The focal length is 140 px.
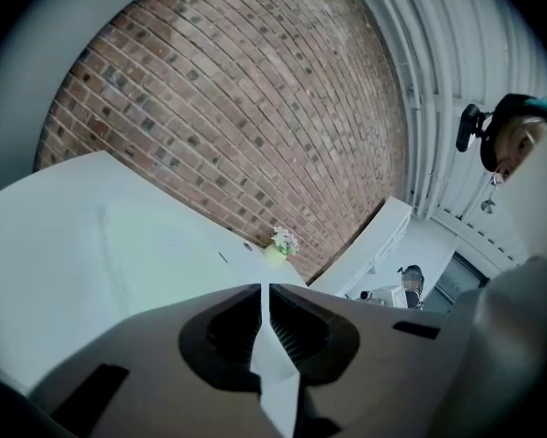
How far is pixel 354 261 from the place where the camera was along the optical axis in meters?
1.25

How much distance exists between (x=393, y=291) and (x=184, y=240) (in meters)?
0.54

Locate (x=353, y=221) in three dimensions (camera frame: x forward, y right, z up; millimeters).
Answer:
(1263, 776, -27)

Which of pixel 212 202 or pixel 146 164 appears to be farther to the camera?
pixel 212 202

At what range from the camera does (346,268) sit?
127.3 cm

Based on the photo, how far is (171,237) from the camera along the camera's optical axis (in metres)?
0.35

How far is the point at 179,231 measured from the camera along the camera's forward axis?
15.60 inches

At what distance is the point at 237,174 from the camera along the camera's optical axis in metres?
0.59

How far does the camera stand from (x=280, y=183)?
71.0cm

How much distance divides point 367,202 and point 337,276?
0.78 meters

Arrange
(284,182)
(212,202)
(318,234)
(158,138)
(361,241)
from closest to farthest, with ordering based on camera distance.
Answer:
(158,138) → (212,202) → (284,182) → (318,234) → (361,241)

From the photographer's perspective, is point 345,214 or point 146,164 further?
point 345,214

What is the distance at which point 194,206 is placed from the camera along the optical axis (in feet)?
1.89

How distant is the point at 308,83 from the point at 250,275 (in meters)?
0.88

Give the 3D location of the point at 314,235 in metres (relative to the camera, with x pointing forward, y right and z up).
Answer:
(1.076, 0.320, -0.129)

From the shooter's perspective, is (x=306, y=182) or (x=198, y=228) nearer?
(x=198, y=228)

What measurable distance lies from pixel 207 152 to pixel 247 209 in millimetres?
326

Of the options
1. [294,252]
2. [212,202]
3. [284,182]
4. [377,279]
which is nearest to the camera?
[212,202]

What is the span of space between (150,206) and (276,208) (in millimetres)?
581

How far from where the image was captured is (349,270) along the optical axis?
1249mm

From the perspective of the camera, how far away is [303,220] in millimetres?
928

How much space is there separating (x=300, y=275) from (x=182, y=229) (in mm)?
1195

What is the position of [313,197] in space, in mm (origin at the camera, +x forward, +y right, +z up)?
(860, 252, 137)
